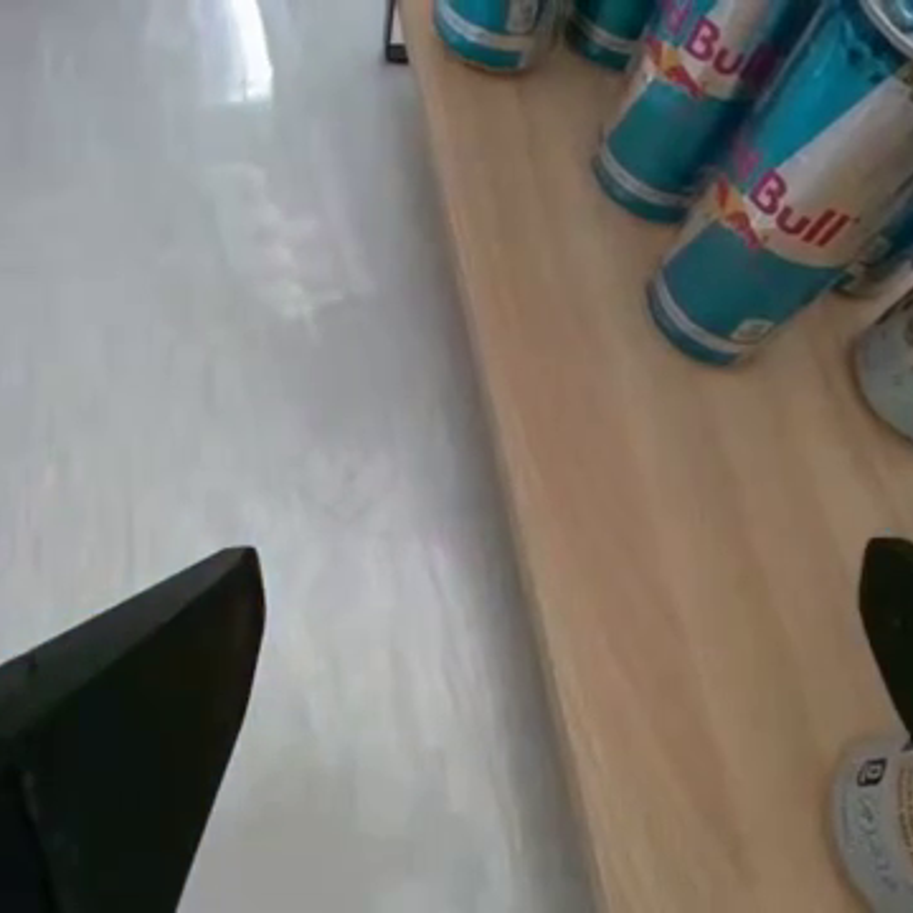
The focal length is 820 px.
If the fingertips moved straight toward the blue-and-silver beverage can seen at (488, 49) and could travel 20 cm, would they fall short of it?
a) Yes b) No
a
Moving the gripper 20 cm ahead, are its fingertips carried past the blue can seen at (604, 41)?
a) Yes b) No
b
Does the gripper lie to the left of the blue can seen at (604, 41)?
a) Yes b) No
a
